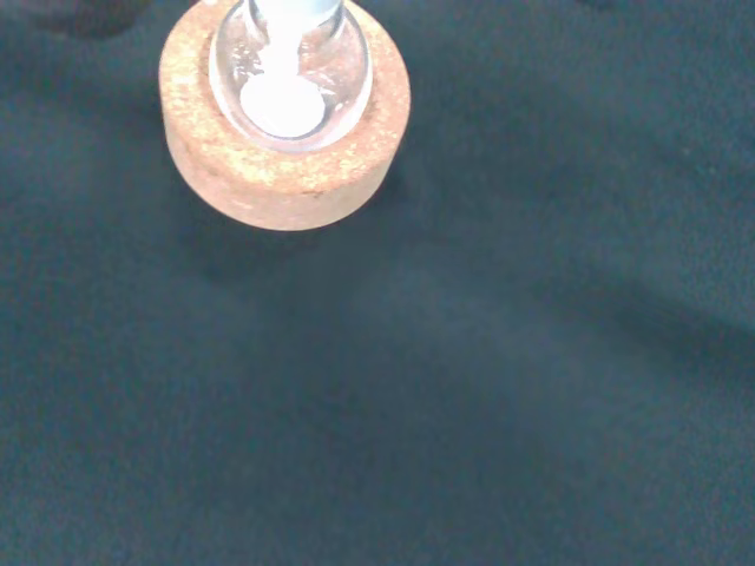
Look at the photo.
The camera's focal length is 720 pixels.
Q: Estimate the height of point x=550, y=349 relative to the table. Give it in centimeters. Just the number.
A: 0.0
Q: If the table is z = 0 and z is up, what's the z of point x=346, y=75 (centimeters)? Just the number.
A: 3.8
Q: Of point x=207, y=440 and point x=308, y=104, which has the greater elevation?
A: point x=308, y=104
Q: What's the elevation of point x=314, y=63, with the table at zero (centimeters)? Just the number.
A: 4.6
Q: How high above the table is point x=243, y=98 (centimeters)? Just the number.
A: 3.3
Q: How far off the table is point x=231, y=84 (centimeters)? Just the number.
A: 3.4
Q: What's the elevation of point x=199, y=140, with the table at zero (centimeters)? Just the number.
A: 2.8
